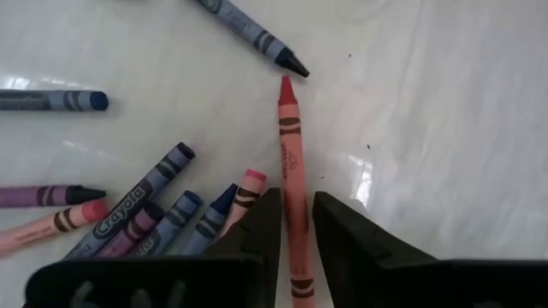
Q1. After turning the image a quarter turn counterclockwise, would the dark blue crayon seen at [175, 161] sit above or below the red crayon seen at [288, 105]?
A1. below

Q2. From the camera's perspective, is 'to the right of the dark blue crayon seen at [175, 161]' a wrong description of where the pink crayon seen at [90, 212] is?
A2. yes

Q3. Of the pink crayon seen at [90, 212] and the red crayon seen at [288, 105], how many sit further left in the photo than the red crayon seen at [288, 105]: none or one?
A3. one

